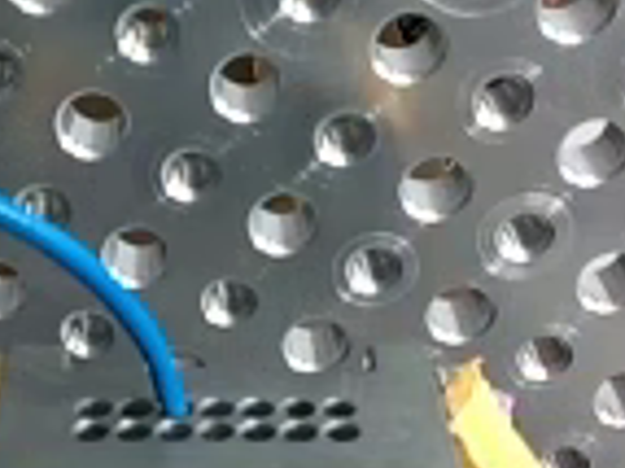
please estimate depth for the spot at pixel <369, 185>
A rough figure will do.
I'd estimate 17 centimetres.

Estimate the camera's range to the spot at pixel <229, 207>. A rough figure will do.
That's 17 centimetres.

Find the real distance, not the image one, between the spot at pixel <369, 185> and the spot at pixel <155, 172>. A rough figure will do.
Close to 3 centimetres.

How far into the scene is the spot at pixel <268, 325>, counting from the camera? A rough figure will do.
Its depth is about 18 centimetres.

